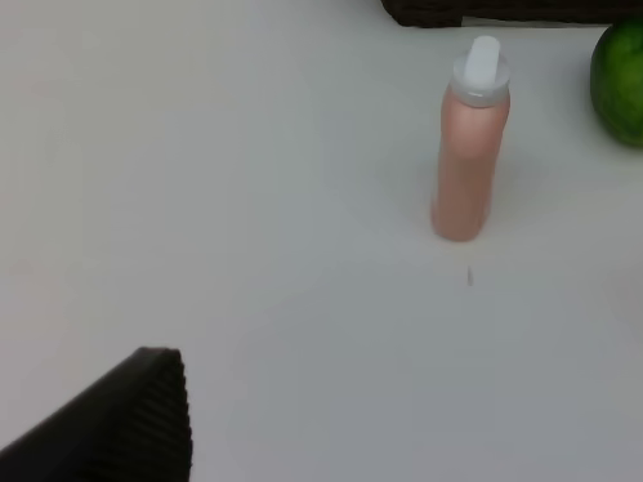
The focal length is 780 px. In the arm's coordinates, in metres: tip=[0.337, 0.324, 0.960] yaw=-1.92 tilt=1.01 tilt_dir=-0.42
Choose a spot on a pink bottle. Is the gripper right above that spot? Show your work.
Pink bottle: pixel (477, 98)
Spot straight below the gripper: below the picture
Error right in the picture ≈ 0.042 m
Error up in the picture ≈ 0.183 m
Picture right, in the arm's axes = (cos(yaw), sin(yaw)) = (cos(-1.92), sin(-1.92)) = (-0.342, -0.940)
Picture up, in the arm's axes = (-sin(yaw), cos(yaw)) = (0.940, -0.342)
Move = error right · picture right + error up · picture up = 0.042 · (-0.342, -0.940) + 0.183 · (0.940, -0.342) = (0.158, -0.102) m
Goal = tip + move = (0.337, 0.324) + (0.158, -0.102) = (0.495, 0.222) m
Distance to move = √(0.158² + (-0.102)²) = 0.188 m
Lined up (within 0.02 m)? 0.188 ≥ 0.02, so no
